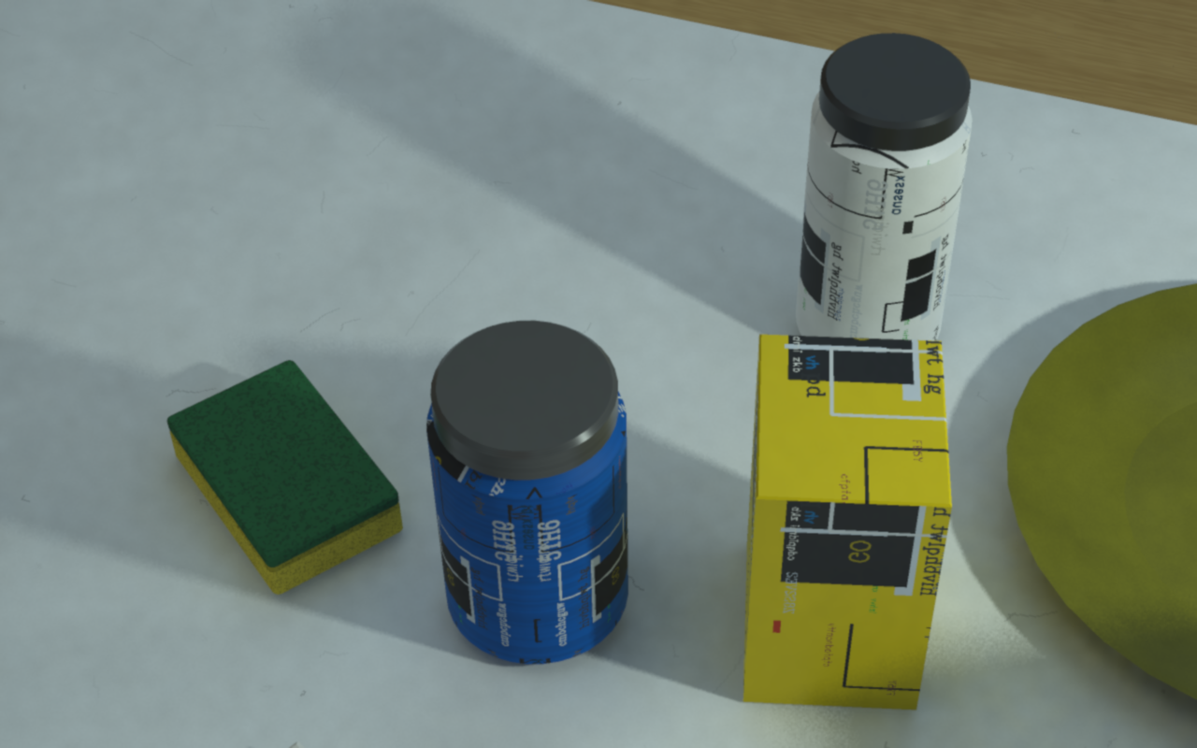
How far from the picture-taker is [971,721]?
0.773 metres

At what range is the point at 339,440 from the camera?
84.0cm

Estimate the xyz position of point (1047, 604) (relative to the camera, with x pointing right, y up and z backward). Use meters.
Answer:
(0.177, -0.091, -0.809)

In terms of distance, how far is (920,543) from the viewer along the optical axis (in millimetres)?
702

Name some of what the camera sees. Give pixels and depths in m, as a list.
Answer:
- box (844, 520): 0.695 m

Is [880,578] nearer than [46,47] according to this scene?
Yes

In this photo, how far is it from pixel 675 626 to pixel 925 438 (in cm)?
15.0

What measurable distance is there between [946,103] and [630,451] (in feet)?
0.643

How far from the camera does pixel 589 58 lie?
1043 mm

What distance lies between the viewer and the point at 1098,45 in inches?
79.18

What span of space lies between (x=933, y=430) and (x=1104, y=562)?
14.2 centimetres

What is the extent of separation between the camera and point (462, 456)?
713 millimetres

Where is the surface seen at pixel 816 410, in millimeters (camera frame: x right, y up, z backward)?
(76, -13, -715)

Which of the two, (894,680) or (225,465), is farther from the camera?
(225,465)

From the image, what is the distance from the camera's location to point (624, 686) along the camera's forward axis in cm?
78.6

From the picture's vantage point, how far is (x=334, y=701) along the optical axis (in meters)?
0.784

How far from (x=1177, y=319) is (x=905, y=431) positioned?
0.774 ft

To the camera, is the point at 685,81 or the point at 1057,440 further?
the point at 685,81
